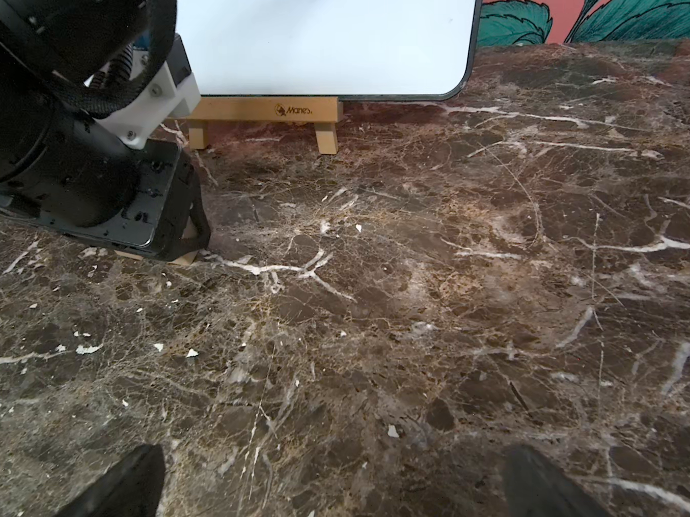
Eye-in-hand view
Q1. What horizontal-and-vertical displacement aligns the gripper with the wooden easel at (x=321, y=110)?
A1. 1.3 centimeters to the left and 6.4 centimeters up, then it's aligned.

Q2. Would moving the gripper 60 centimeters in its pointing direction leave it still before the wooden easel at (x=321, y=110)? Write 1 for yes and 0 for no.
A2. 0

